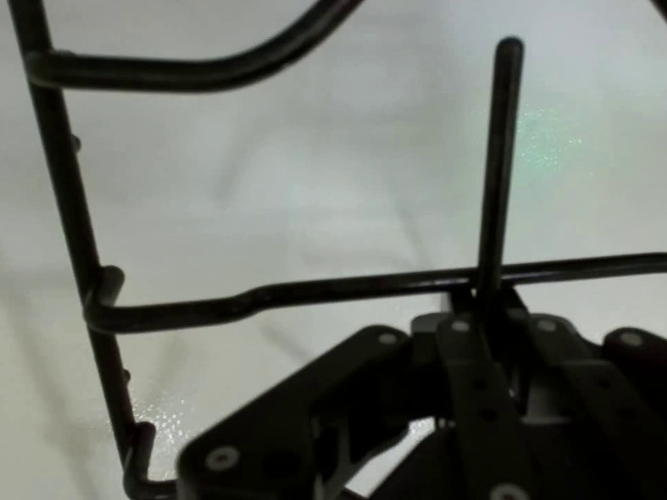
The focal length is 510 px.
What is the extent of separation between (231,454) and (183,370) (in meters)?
0.25

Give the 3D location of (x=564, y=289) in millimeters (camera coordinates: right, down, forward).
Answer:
(160, 28, 340)

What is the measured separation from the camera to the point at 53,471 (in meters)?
0.31

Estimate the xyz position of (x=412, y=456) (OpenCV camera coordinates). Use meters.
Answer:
(0.014, 0.036, 0.087)

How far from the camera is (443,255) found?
1.111ft

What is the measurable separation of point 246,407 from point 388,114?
0.894 ft

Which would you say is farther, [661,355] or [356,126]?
[356,126]

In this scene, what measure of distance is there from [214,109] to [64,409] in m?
0.20

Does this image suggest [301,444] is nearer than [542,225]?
Yes

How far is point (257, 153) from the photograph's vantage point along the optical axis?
327 mm

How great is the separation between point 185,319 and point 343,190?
0.21m

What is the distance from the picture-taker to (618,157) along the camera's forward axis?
1.161 feet

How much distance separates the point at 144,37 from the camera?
32.2 centimetres

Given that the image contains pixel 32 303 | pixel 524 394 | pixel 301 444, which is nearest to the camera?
pixel 301 444

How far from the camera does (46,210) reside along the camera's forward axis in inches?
12.31

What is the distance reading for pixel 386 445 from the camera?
0.393ft

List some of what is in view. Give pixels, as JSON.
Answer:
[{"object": "crossbar", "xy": [376, 285]}]

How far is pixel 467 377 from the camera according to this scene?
0.316 feet
